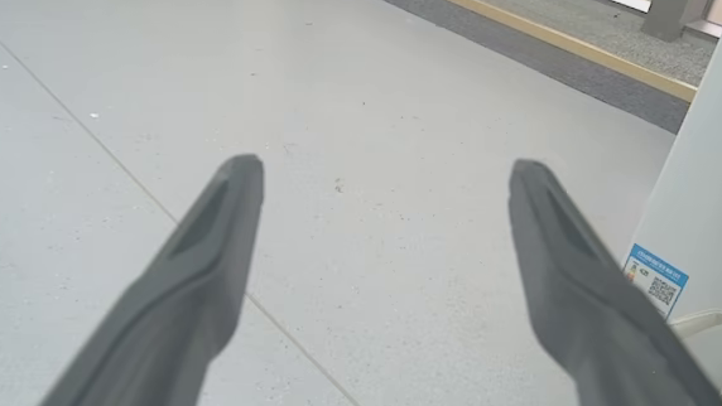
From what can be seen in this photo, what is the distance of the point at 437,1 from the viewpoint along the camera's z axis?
1.596 meters

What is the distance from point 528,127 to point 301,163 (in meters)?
0.465

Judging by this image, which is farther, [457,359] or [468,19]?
[468,19]

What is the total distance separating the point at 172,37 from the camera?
4.565 ft

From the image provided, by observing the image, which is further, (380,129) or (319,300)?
(380,129)

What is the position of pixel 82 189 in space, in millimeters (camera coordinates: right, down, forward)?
(-399, -20, 926)

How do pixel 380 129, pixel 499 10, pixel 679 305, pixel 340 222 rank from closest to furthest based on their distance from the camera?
pixel 679 305
pixel 340 222
pixel 380 129
pixel 499 10

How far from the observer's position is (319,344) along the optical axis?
75.6 centimetres

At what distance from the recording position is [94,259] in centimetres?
82.3

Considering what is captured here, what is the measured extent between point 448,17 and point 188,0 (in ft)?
2.218

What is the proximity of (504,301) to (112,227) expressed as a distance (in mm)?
525

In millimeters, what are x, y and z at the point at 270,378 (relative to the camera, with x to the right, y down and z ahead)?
(-97, 186, 715)

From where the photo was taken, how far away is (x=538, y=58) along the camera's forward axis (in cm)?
143.0

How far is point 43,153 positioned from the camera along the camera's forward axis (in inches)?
38.68

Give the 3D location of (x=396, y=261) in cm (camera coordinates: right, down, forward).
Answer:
(4.8, 7.9, 87.6)

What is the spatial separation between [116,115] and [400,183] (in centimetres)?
50.9

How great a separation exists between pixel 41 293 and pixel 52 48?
715mm

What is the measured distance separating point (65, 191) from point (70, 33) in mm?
601

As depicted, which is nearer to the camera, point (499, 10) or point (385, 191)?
point (385, 191)

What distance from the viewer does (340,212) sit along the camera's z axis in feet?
3.113

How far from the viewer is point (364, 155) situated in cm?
107.5

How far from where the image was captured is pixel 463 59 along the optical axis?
1.449 meters

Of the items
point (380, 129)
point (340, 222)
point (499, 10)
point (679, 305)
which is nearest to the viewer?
point (679, 305)
